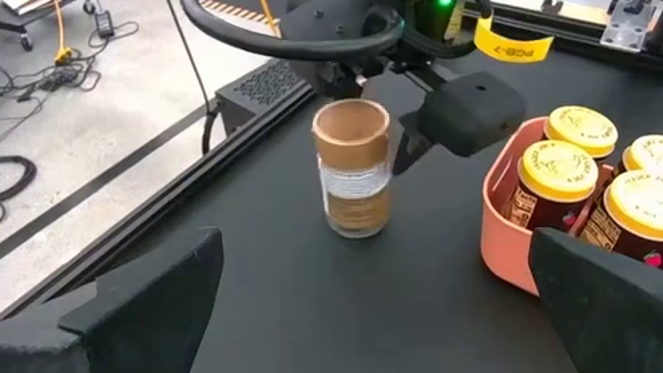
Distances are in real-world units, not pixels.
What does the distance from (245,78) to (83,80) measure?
1.549m

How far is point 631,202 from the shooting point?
0.265 m

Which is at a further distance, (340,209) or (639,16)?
(639,16)

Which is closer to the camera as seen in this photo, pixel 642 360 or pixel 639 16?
pixel 642 360

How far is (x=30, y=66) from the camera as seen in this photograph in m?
2.296

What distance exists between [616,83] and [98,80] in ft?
7.604

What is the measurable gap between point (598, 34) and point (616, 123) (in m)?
0.208

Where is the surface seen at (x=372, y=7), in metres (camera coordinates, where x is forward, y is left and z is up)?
(0.243, -0.023, 0.101)

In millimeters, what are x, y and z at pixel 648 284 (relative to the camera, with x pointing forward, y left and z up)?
(73, -54, -17)

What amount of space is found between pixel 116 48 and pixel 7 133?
77.5cm

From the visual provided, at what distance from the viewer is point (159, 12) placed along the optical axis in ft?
9.045

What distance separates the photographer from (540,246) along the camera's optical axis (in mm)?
102

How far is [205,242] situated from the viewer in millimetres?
97

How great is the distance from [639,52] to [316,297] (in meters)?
0.548

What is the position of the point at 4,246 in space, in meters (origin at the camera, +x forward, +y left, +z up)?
(1.483, 1.120, -0.206)

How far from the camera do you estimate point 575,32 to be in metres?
0.630

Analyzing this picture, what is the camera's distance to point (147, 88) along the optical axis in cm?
213.3

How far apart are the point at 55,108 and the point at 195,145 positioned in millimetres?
805

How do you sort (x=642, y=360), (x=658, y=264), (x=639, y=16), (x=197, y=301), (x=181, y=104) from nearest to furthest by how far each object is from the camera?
1. (x=642, y=360)
2. (x=197, y=301)
3. (x=658, y=264)
4. (x=639, y=16)
5. (x=181, y=104)

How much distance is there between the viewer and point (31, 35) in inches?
100.80

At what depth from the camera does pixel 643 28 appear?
1.987ft

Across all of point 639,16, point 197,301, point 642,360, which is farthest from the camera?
point 639,16

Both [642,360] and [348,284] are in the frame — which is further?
[348,284]
